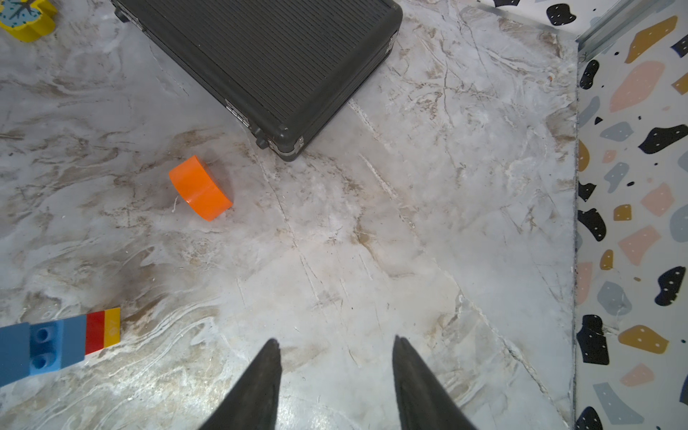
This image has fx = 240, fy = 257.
Side of the orange dome with respect to the end effector: left or right?
Answer: With respect to the fingers, the orange dome is located on the left.
How far is the orange dome in front of your fingers, counting only the direction they point, in centimetres?
Answer: The orange dome lies ahead of the gripper tips, along the gripper axis, by 16.4 cm.
